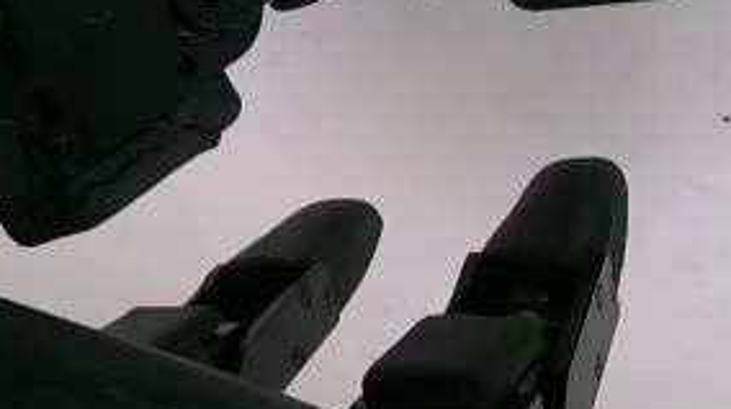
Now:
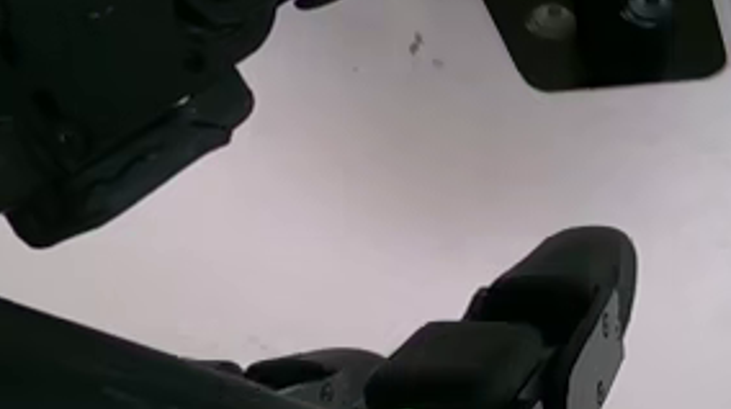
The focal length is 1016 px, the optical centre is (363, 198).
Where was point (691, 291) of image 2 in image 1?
[656, 228]
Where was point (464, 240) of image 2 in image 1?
[450, 174]
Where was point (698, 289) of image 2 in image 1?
[663, 225]
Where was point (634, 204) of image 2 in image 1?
[606, 137]
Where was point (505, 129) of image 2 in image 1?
[492, 61]
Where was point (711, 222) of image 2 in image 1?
[675, 155]
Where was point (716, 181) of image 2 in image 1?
[680, 114]
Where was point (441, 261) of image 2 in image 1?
[428, 196]
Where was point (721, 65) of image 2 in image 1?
out of view
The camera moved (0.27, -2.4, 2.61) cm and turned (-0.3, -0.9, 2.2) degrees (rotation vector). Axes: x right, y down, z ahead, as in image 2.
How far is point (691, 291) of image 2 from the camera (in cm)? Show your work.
Match in image 1: (656, 228)
Lens distortion: small
Without the rotation = (656, 228) rotated by (0.3, 0.9, -2.2) degrees = (674, 211)
Disparity in y = 211 − 291 = -80 px
Pixels from centre = 211 − 198 = 13 px
Depth = (focal length × move down − pixels from centre × move ahead) / disparity = (1016 × (-2.4) − 13 × 2.61) / (-80) = (-2438.4 − 33.93) / (-80) = -2472.33 / (-80) = 30.9 cm
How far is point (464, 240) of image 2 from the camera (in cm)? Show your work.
Match in image 1: (450, 174)
Lens distortion: small
Without the rotation = (450, 174) rotated by (0.3, 0.9, -2.2) degrees = (465, 165)
Disparity in y = 165 − 240 = -75 px
Pixels from centre = 165 − 198 = -33 px
Depth = (focal length × move down − pixels from centre × move ahead) / disparity = (1016 × (-2.4) − (-33) × 2.61) / (-75) = (-2438.4 − (-86.13)) / (-75) = -2352.27 / (-75) = 31.4 cm
